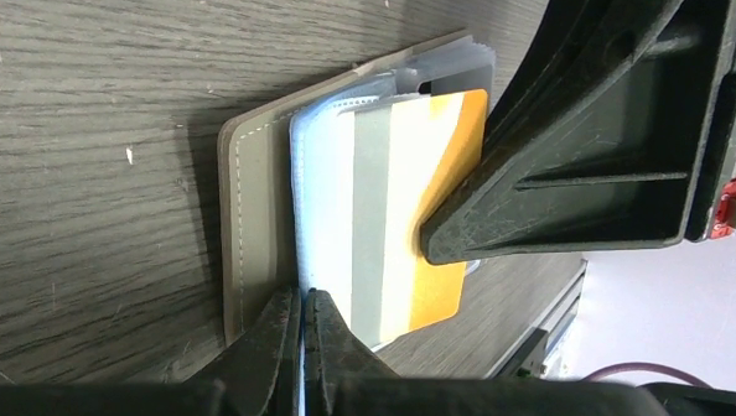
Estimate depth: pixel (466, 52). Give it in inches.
8.3
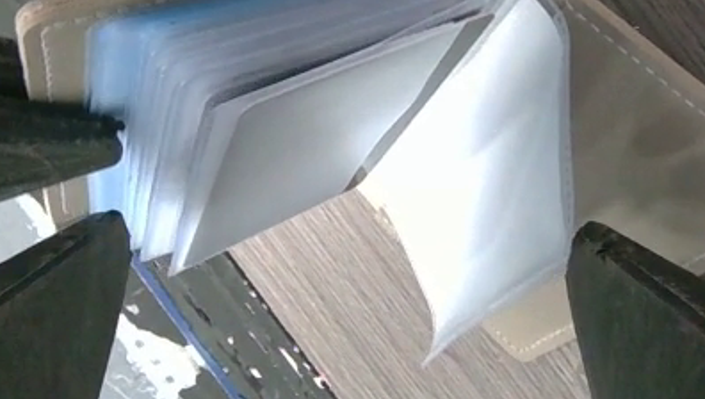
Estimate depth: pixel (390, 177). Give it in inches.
7.8
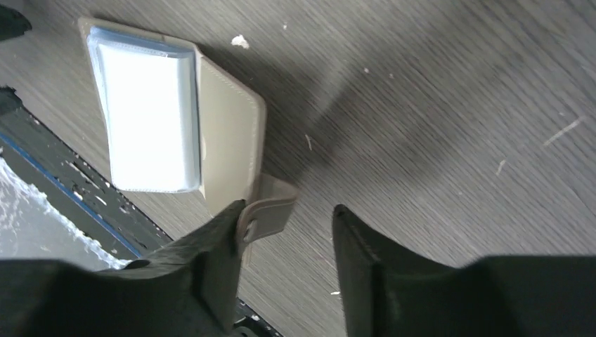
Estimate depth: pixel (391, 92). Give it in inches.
5.6
